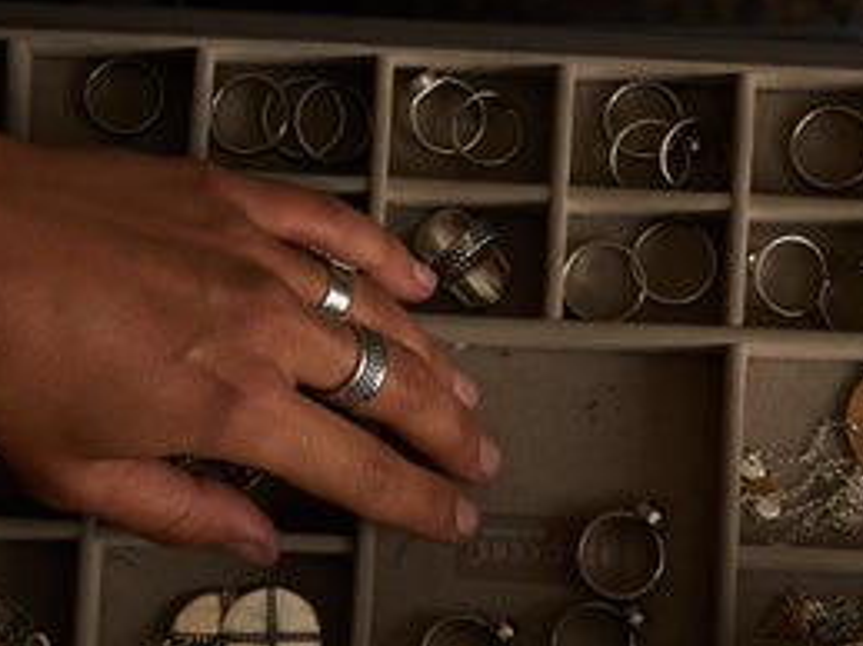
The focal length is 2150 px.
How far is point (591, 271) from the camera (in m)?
0.566
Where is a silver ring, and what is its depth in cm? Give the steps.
Position in the image: (614, 551)
Endpoints: (594, 591), (658, 504)
Size in the image = √((658 − 594)² + (591 − 504)²) = 108 px
Real size ≈ 2.8 cm
Depth = focal length × real size ÷ size in the image = 2150 × 2.8 ÷ 108 = 55.7 cm
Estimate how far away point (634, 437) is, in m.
0.565
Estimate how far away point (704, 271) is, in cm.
56.6
